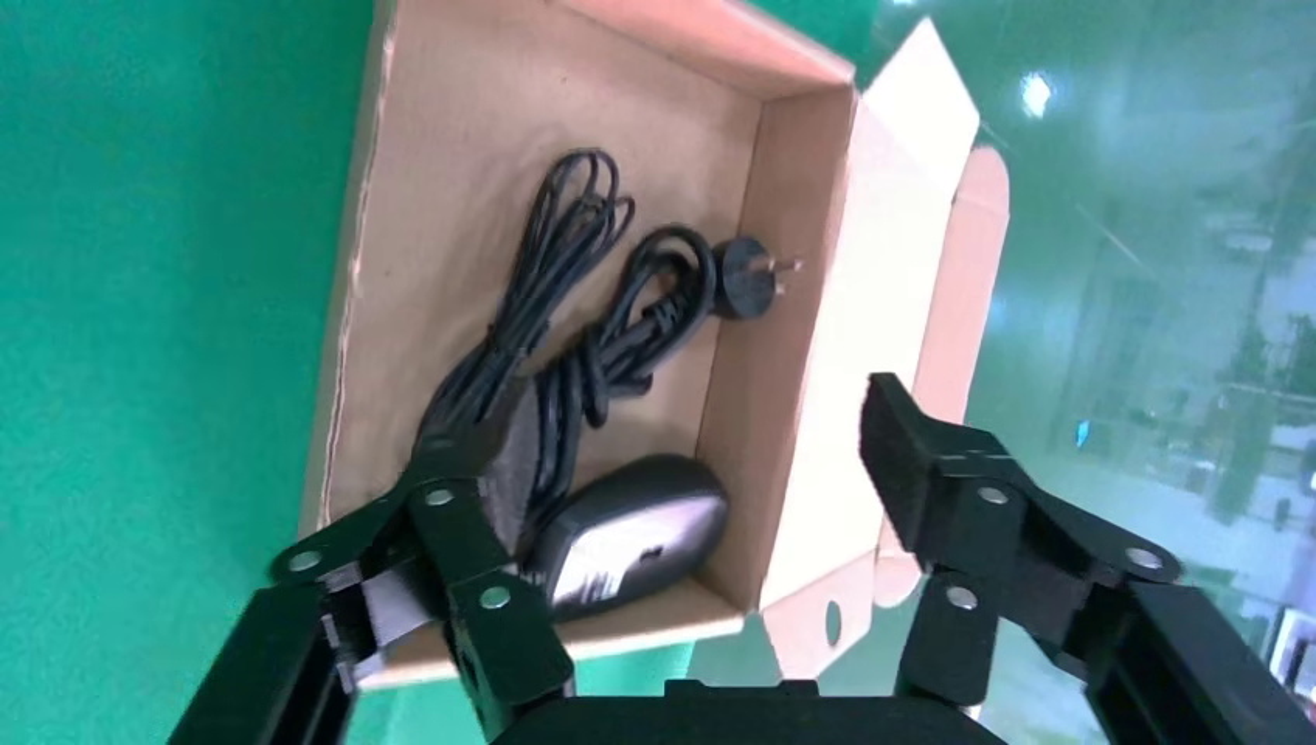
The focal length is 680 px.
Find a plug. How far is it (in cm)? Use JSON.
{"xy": [751, 286], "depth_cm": 29.6}
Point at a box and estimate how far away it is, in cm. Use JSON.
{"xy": [782, 159], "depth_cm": 30.4}
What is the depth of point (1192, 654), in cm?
8.1
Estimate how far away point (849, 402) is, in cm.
36.4
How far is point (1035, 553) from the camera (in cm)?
10.8
